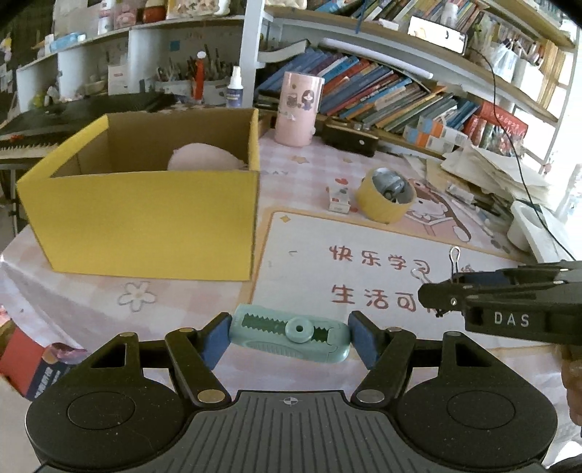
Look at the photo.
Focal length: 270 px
Between the spot at pixel <345, 51> and the spot at pixel <413, 313>, the one that lies farther from the camera is the spot at pixel <345, 51>.
Measured from the camera, the spot at pixel <151, 78> is 70.8 centimeters away.
Along the camera's viewing axis, the spot at pixel <280, 286> is 27.2 centimeters out.
